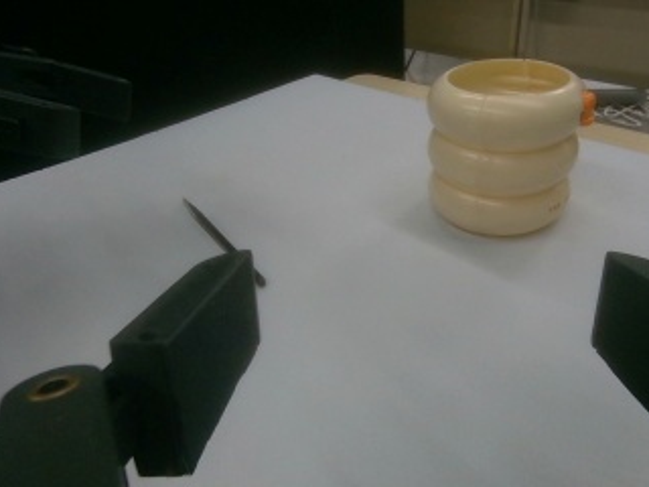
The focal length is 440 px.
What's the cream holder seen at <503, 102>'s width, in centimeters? 9.5
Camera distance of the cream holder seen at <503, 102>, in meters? 0.254
